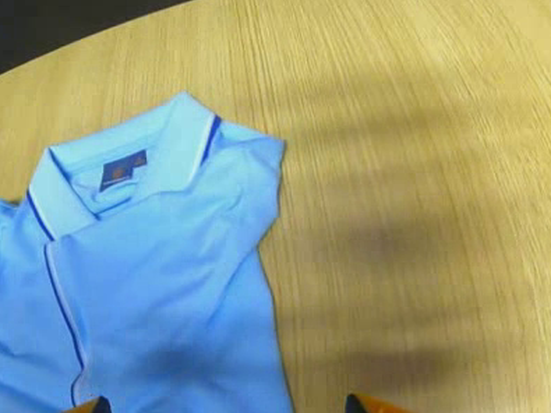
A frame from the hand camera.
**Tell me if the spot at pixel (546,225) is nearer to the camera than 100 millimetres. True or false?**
False

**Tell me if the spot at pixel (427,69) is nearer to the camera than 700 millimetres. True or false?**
True

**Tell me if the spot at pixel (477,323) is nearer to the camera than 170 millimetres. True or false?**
False

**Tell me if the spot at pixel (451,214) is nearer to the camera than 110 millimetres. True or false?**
False

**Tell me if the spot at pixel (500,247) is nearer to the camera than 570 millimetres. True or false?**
True

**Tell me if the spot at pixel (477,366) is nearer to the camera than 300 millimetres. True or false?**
True

